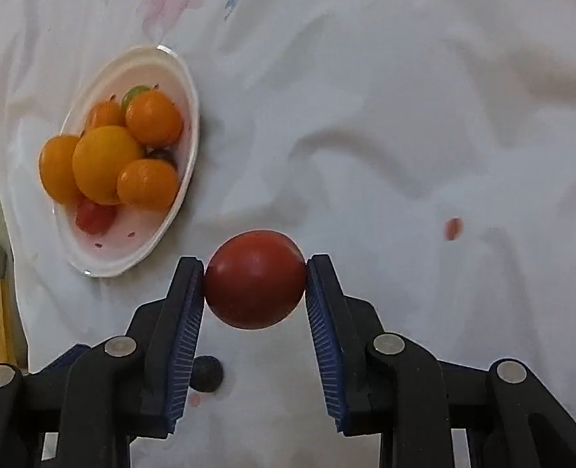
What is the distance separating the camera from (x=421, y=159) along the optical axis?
0.632 feet

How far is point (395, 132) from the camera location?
0.645ft

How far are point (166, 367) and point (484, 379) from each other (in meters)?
0.07

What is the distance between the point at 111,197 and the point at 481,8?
27.7 centimetres

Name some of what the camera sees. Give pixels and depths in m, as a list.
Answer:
- plate (182,82): 0.286 m
- round red fruit (253,281): 0.119 m

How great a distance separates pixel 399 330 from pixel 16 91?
1.705 feet

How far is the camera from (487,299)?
0.15m

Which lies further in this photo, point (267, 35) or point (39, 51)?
point (39, 51)

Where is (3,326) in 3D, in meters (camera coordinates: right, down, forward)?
(-1.035, 0.393, 1.245)

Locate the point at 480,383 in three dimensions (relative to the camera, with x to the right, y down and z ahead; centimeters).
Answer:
(4.0, 3.2, 7.6)

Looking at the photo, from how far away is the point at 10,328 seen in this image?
4.157 feet

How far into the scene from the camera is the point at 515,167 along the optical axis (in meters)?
0.17

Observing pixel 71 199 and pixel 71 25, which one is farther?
pixel 71 25

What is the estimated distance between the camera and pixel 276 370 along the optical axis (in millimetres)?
218

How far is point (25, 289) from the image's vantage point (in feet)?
1.23

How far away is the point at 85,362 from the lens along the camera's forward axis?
7.3 centimetres

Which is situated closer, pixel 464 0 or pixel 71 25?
pixel 464 0
